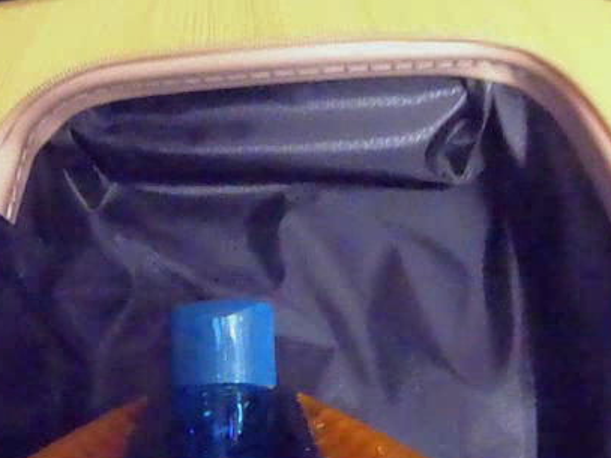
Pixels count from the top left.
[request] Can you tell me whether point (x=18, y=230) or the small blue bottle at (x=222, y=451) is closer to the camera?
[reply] The small blue bottle at (x=222, y=451)
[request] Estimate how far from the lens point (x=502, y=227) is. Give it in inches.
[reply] About 8.3 inches
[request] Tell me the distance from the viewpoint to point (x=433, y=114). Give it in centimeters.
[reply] About 19.4 centimeters
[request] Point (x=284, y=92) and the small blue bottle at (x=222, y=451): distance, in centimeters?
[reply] About 14.4 centimeters
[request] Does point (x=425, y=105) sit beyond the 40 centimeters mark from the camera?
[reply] No
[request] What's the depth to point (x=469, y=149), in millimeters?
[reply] About 208 millimeters
